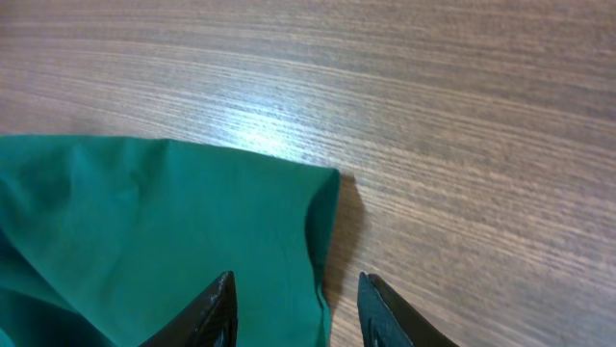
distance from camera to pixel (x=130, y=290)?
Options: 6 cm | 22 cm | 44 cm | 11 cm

22 cm

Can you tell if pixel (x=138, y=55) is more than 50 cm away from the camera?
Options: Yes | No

No

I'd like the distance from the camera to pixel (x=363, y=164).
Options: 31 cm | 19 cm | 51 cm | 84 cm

19 cm

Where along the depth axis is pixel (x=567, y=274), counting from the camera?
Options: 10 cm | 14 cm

14 cm

